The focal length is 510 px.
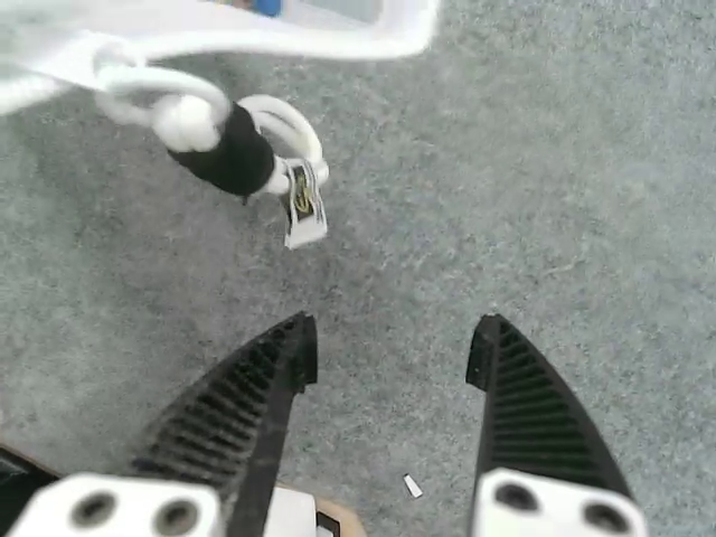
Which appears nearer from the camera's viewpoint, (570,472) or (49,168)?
(570,472)

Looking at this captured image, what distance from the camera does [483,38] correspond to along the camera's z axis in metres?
0.282

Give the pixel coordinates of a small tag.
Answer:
(303,206)

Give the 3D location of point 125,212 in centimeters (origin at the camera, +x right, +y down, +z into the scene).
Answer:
(-11.9, -2.7, 26.8)

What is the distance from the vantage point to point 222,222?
0.892 feet

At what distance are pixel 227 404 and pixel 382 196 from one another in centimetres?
19.4

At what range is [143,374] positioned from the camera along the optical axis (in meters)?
0.270

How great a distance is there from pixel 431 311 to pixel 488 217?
0.201 feet

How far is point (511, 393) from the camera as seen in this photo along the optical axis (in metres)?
0.102

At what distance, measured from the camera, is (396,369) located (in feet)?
0.920

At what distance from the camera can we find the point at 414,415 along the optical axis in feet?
0.924

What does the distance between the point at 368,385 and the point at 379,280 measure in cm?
5.8

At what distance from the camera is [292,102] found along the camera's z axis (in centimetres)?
27.3

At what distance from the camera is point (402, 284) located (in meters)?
0.280

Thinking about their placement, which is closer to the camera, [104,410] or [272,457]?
[272,457]

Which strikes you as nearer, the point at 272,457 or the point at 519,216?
the point at 272,457

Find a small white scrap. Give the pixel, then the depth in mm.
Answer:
[413,484], 279 mm

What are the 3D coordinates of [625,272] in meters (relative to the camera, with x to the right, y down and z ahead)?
(0.155, 0.006, 0.290)

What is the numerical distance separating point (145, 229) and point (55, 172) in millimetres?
54
